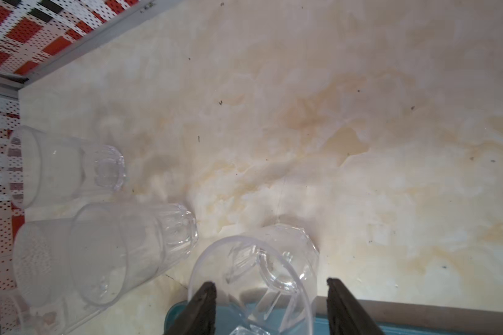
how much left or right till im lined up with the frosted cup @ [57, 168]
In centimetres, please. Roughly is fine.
23 left
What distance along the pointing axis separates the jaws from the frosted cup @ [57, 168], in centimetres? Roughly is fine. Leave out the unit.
14
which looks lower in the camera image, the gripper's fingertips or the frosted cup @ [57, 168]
the gripper's fingertips
